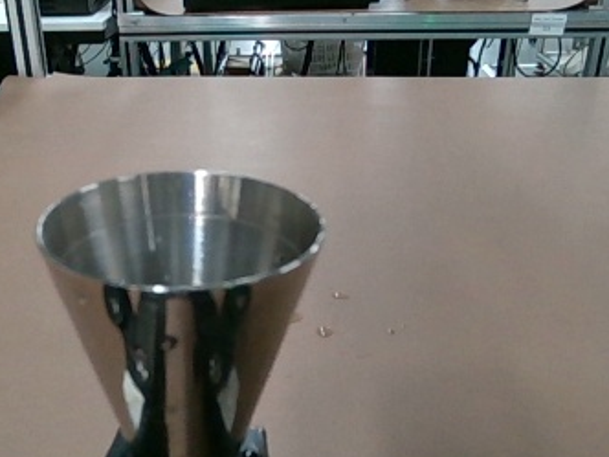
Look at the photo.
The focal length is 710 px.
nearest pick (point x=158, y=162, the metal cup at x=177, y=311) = the metal cup at x=177, y=311
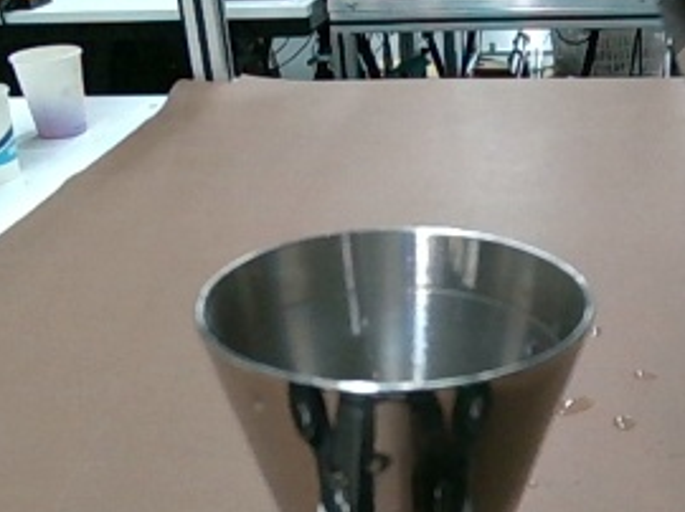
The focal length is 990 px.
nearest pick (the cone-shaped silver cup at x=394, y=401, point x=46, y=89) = the cone-shaped silver cup at x=394, y=401
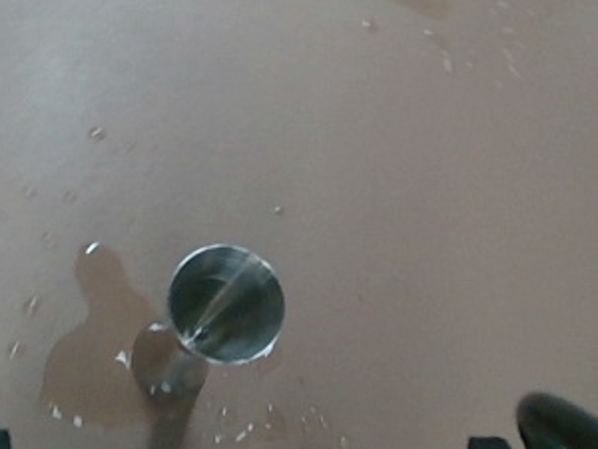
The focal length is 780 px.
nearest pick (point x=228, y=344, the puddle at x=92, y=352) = point x=228, y=344
